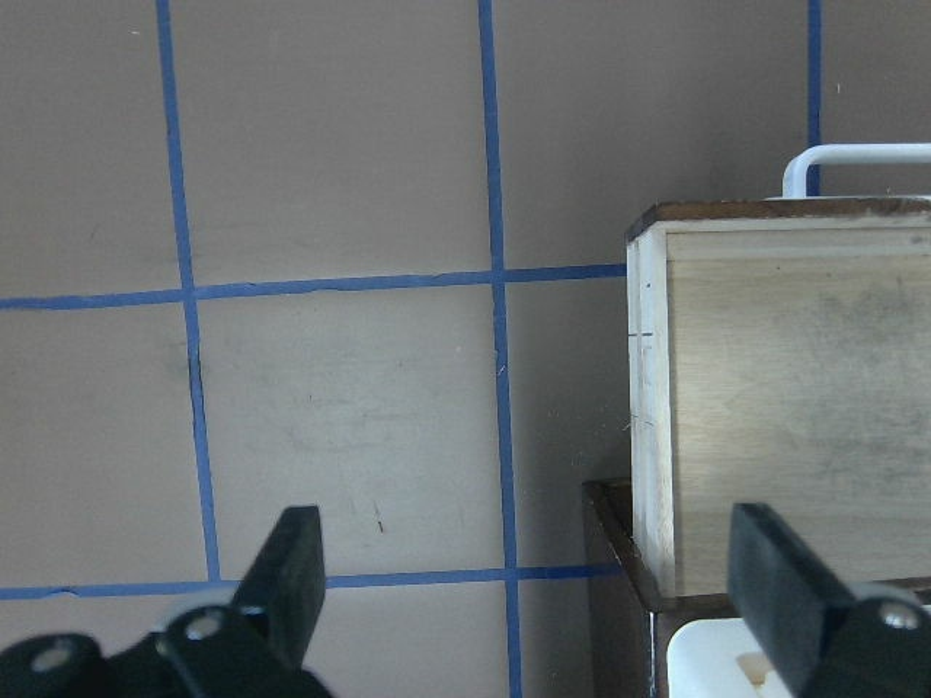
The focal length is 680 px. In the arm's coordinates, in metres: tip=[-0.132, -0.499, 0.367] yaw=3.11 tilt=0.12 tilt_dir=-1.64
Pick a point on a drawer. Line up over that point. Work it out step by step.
Drawer: at (771, 407)
Spot straight below the gripper: (501, 355)
Error right in the image ≈ 0.160 m
Error up in the image ≈ -0.021 m
Image right, in the arm's axes = (cos(yaw), sin(yaw)) = (cos(3.11), sin(3.11)) = (-1.000, 0.032)
Image up, in the arm's axes = (-sin(yaw), cos(yaw)) = (-0.032, -1.000)
Move = error right × image right + error up × image up = 0.160 × (-1.000, 0.032) + (-0.021) × (-0.032, -1.000) = (-0.159, 0.026) m
New position = tip + move = (-0.132, -0.499) + (-0.159, 0.026) = (-0.291, -0.473) m
Length of the move = √((-0.159)² + 0.026²) = 0.161 m
Lined up already (within 0.02 m)? 0.161 ≥ 0.02, so no
